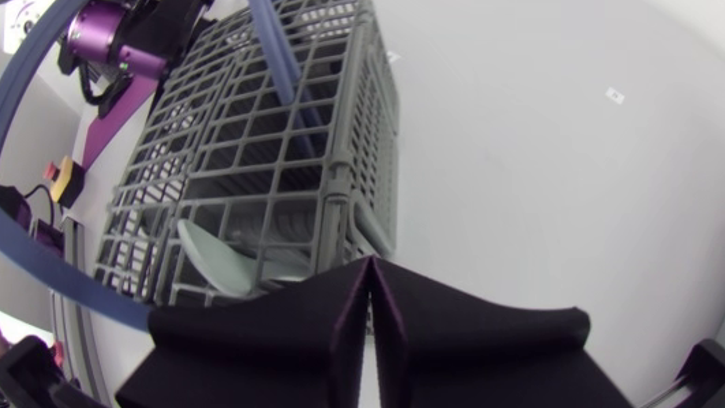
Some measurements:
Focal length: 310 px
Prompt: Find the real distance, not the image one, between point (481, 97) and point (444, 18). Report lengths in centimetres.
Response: Around 14.3 cm, point to point.

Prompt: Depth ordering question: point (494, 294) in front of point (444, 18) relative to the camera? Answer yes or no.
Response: yes

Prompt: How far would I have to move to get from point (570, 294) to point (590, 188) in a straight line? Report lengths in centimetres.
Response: approx 8.0 cm

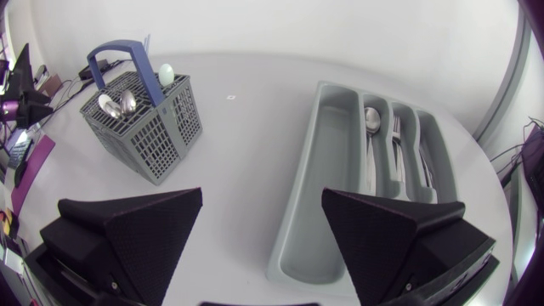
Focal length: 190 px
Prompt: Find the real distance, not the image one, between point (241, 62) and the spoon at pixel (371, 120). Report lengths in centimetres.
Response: Around 42.4 cm, point to point.

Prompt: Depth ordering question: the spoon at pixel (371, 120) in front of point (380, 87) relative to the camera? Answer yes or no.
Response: yes

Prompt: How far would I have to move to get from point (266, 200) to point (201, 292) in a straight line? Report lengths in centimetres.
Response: approx 15.7 cm

